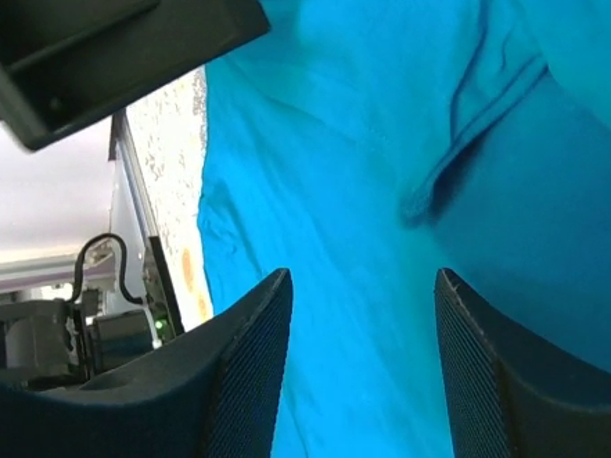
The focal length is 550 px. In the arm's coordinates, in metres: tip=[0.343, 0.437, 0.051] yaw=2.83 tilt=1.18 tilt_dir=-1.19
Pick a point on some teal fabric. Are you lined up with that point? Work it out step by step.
Teal fabric: pixel (528, 81)
Where the gripper would land if lowered straight down: (444, 267)
Gap right in the picture ~ 0.035 m
Gap up in the picture ~ 0.051 m
Picture right, in the arm's axes = (cos(yaw), sin(yaw)) = (cos(2.83), sin(2.83)) = (-0.952, 0.307)
Picture up, in the arm's axes = (-sin(yaw), cos(yaw)) = (-0.307, -0.952)
Move = gap right * picture right + gap up * picture up = 0.035 * (-0.952, 0.307) + 0.051 * (-0.307, -0.952) = (-0.049, -0.038) m
Target = tip + move = (0.343, 0.437) + (-0.049, -0.038) = (0.294, 0.399) m
Distance to move = sqrt((-0.049)**2 + (-0.038)**2) = 0.062 m
Lined up (within 0.02 m)? 0.062 >= 0.02, so no
